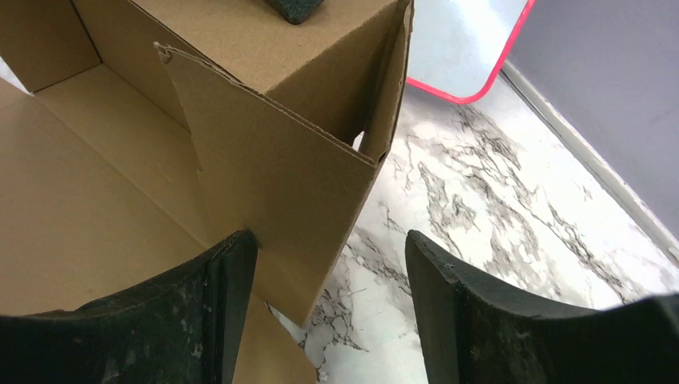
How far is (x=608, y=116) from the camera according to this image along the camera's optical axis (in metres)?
0.346

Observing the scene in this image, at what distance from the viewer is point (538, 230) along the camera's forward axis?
29.2 cm

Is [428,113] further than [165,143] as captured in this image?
Yes

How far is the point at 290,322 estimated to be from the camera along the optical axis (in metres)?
0.220

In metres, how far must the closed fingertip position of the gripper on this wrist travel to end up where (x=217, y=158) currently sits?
0.058

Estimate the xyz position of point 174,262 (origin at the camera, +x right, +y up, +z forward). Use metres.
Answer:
(-0.110, -0.044, 0.226)

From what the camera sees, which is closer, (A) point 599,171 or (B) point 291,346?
(B) point 291,346

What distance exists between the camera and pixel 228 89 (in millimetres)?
83

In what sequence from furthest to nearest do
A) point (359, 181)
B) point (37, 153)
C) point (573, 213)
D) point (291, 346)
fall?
point (573, 213), point (37, 153), point (291, 346), point (359, 181)

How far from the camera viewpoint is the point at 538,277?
0.268m

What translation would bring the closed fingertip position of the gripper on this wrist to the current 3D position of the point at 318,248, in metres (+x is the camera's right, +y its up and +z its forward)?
(-0.003, 0.000, -0.031)

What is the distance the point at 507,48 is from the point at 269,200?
27.7 cm

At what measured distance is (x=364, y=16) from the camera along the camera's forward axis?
0.099m

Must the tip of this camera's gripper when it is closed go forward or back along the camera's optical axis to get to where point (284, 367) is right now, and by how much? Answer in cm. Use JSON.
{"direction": "forward", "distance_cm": 5.6}

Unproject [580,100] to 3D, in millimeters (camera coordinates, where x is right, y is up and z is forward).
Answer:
(254, 100, 365)

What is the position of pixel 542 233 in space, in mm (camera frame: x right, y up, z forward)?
(169, -33, 291)

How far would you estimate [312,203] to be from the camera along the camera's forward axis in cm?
9.9

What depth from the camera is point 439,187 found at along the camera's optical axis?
0.975ft

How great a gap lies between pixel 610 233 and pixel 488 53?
0.631 ft

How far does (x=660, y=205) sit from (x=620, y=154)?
0.190 ft

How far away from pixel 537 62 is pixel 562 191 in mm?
166

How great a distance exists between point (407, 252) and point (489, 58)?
0.238m

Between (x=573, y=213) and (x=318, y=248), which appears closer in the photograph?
(x=318, y=248)

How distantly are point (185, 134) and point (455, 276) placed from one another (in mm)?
255

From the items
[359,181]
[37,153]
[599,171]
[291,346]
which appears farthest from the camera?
[599,171]

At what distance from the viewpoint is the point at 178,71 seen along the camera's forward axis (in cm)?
8.9

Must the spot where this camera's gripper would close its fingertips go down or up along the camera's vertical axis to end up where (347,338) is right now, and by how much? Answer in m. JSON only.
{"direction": "down", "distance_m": 0.073}
